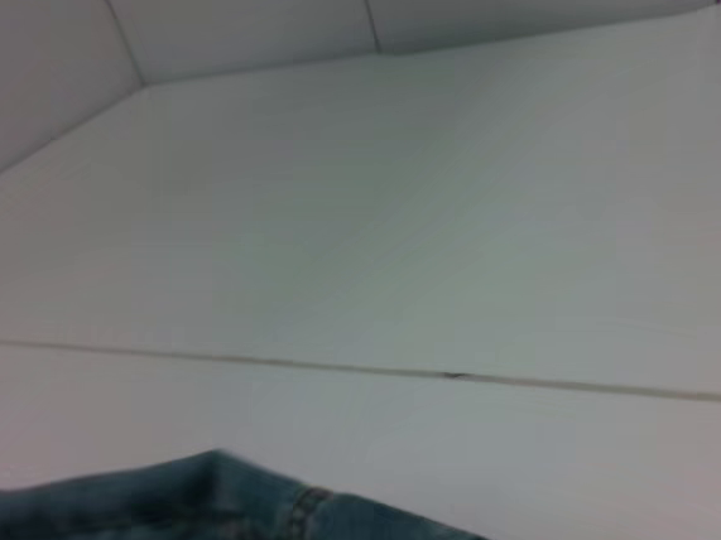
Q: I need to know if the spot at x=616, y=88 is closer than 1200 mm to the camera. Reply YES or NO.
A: YES
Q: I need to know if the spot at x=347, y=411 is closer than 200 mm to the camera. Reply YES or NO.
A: NO
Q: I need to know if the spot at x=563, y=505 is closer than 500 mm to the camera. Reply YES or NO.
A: YES
